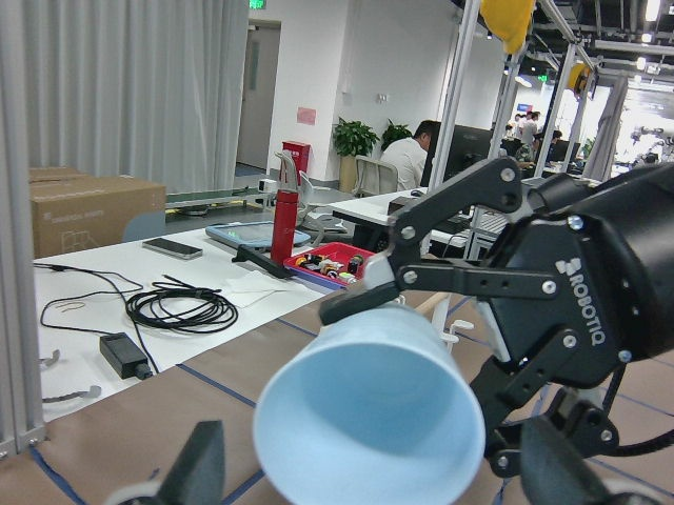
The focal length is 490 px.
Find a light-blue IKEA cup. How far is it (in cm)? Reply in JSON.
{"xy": [371, 420], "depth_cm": 24.3}
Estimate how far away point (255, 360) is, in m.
0.786
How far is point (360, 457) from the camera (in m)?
0.230
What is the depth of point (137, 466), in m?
0.542
